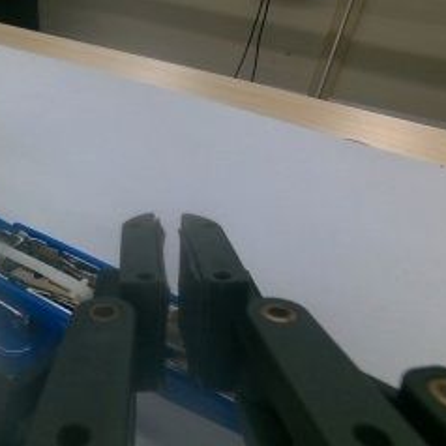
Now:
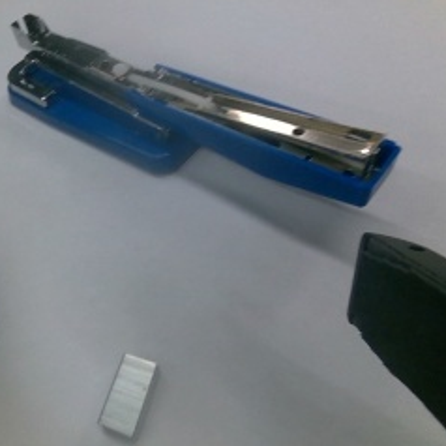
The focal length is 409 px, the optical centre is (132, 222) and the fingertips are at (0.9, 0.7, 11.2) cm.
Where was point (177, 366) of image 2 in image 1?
out of view
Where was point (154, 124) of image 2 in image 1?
[9, 306]
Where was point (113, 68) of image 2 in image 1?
out of view
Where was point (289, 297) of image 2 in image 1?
out of view
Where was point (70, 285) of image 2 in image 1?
out of view
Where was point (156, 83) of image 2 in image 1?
[13, 251]
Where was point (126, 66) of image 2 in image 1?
out of view
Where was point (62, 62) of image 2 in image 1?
out of view
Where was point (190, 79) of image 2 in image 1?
[58, 250]
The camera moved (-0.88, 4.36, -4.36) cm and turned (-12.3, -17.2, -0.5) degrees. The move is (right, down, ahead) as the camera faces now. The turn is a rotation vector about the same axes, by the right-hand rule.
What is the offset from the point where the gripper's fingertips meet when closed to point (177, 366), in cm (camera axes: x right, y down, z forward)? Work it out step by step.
Same point in image 1: out of view, so can't triangulate
Estimated depth ≈ 14.4 cm
Right of the camera = (x - centre x) · depth / focal length = (177 - 132) · 14.4 / 409 = 1.6 cm
Down from the camera = (y - centre y) · depth / focal length = (366 - 222) · 14.4 / 409 = 5.1 cm
Offset = (right, down, depth) - fingertips = (1.6, 5.1, 14.4) - (0.9, 0.7, 11.2) = (0.7, 4.4, 3.2) cm
If I closed now, would that point be between the fingertips? no
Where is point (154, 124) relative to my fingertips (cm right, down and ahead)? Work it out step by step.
Same point in image 1: (9, 306)
Lens distortion: small
Without the rotation = (9, 306) rotated by (12.3, 17.2, 0.5) degrees = (137, 214)
Parallax in y = 214 - 124 = 90 px
Pixels from centre = 214 - 222 = -8 px
Depth = (focal length · move down - pixels from centre · move ahead) / parallax = (409 · 4.36 - (-8) · (-4.36)) / 90 = (1783.24 - 34.88) / 90 = 1748.36 / 90 = 19.4 cm
Right of the camera = (x - centre x) · depth / focal length = (154 - 132) · 19.4 / 409 = 1.0 cm
Down from the camera = (y - centre y) · depth / focal length = (124 - 222) · 19.4 / 409 = -4.6 cm
Offset = (right, down, depth) - fingertips = (1.0, -4.6, 19.4) - (0.9, 0.7, 11.2) = (0.1, -5.3, 8.2) cm
If I closed now, would that point be between the fingertips? no
